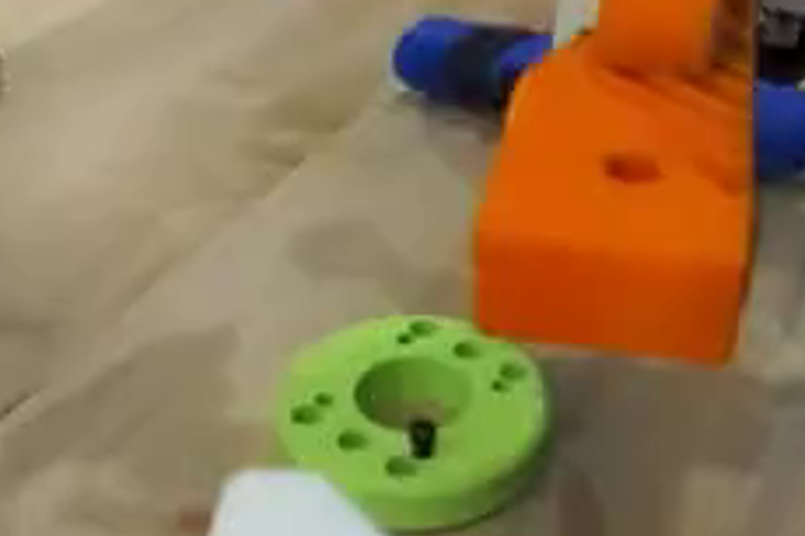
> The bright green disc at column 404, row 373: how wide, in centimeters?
8.3 centimeters.
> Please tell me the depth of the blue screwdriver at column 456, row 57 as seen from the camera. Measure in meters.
0.590 meters.
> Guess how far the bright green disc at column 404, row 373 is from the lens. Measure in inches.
16.6 inches.
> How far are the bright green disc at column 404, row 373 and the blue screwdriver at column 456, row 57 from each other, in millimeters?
218 millimeters.
